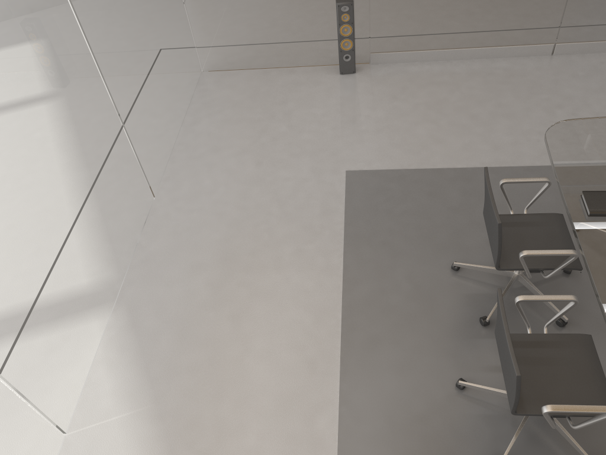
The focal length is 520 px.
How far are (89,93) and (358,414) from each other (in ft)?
8.08

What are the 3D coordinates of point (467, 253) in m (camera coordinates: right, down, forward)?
(1.09, 0.17, 3.49)

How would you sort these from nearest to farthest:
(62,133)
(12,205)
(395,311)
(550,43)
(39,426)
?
(12,205) → (39,426) → (62,133) → (395,311) → (550,43)

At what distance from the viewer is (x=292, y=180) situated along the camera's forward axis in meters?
4.15

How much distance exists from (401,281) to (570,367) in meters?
1.16

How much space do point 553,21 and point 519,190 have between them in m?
1.96

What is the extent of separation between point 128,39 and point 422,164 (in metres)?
2.38

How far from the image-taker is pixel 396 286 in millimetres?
3369

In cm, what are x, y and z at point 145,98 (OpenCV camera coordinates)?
(-121, -99, 403)

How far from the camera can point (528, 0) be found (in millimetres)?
4619

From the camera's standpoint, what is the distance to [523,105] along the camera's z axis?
451cm

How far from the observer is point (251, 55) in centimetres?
523

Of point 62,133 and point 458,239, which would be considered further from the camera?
point 458,239

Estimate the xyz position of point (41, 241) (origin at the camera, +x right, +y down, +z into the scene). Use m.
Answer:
(-1.36, 0.07, 2.73)

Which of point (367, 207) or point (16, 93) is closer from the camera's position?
point (16, 93)

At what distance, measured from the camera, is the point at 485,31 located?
486 centimetres

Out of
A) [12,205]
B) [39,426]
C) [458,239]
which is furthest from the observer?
[458,239]

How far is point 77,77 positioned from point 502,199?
115 inches

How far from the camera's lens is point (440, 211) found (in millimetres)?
3767

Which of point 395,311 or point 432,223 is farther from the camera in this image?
point 432,223

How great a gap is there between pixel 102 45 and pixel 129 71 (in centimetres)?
39

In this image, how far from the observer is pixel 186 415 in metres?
2.93

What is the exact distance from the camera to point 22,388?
2.56 m
